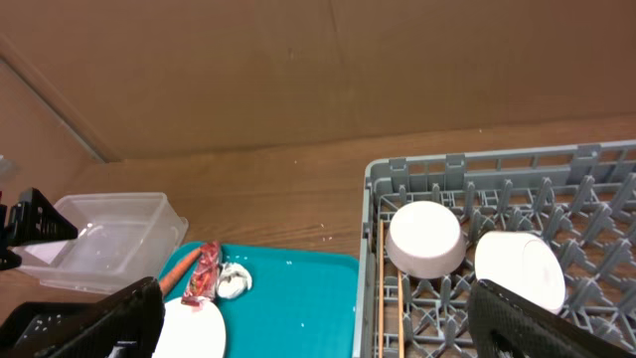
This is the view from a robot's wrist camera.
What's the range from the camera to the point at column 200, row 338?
52.7 centimetres or so.
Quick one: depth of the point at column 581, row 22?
It's roughly 53.1 centimetres from the lens.
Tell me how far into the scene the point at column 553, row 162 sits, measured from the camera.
Roughly 53.3 centimetres from the viewpoint.
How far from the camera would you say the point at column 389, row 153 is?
The point at column 389, row 153 sits about 72.5 centimetres away.
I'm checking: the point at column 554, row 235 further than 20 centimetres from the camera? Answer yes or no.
yes
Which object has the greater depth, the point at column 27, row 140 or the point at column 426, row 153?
The point at column 27, row 140, I'd say.
